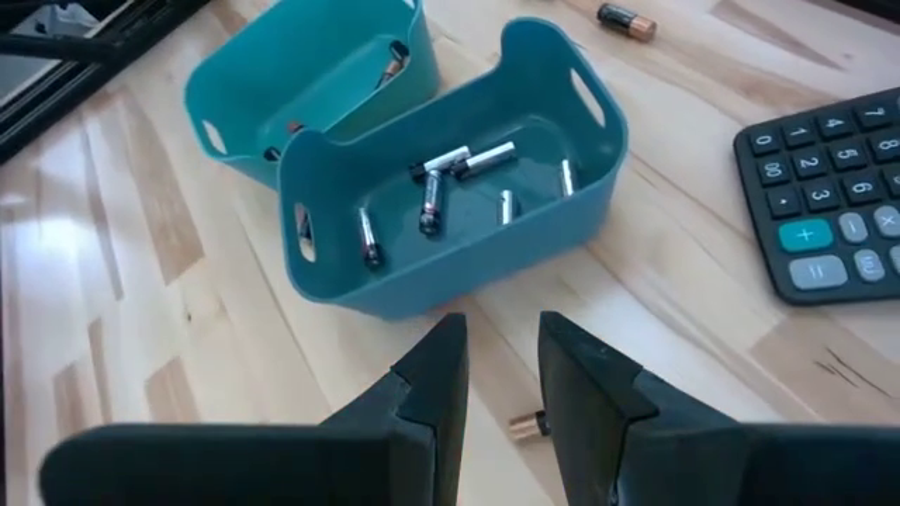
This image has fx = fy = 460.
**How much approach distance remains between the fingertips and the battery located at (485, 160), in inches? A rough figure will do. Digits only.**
10

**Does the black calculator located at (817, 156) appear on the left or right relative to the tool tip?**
right

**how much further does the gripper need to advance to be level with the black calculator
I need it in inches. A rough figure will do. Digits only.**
6

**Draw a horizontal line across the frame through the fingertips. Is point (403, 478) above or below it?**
below

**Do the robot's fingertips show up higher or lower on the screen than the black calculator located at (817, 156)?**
lower

